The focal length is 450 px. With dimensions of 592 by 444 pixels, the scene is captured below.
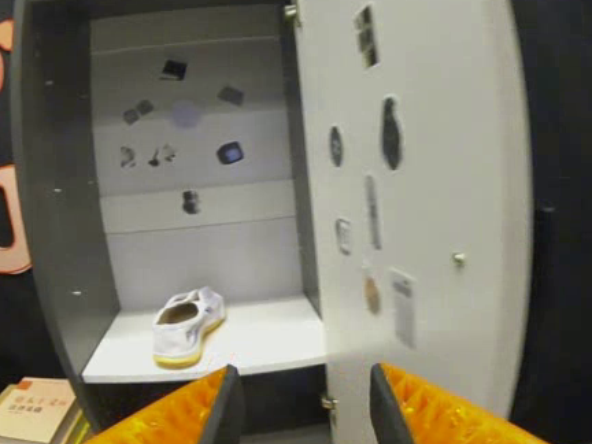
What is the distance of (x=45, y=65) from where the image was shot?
49.3 cm

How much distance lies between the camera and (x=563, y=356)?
99.9 cm

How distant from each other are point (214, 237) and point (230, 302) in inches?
5.18

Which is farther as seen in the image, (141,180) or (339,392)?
(141,180)

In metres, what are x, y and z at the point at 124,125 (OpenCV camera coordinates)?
(-0.295, -0.184, 0.711)

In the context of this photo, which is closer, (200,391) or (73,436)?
(200,391)

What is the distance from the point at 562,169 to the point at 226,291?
2.782 feet

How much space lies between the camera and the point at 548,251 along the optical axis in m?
1.044

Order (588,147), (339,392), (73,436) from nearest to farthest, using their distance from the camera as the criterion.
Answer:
(339,392), (73,436), (588,147)

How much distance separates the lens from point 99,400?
0.541 meters

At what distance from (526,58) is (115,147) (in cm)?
101.8

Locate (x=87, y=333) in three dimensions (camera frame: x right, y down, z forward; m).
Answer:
(-0.289, 0.183, 0.561)

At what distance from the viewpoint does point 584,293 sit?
36.87 inches

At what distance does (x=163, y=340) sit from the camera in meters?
0.532

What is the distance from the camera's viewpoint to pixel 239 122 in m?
0.740

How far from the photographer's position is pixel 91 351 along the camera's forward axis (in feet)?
1.838

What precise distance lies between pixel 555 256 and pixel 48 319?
43.57 inches
